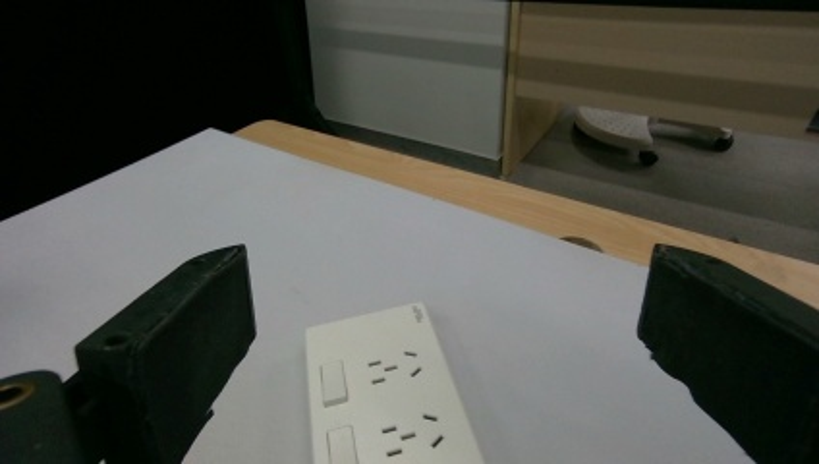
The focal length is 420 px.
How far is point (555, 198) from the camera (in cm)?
46.8
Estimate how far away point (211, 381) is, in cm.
7.7
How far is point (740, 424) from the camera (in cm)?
7.1
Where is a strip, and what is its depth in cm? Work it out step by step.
Pixel: (391, 397)
Opposite edges: (310, 393), (454, 383)
Apparent size = √((454 - 310)² + (393 - 383)²) = 144 px
Real size ≈ 8.6 cm
Distance from the camera = focal length × real size / apparent size = 420 × 8.6 / 144 = 25.1 cm
